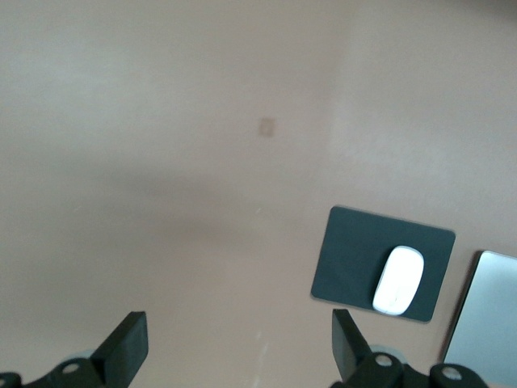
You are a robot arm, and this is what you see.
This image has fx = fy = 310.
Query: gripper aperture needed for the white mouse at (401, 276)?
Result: around 0.062 m
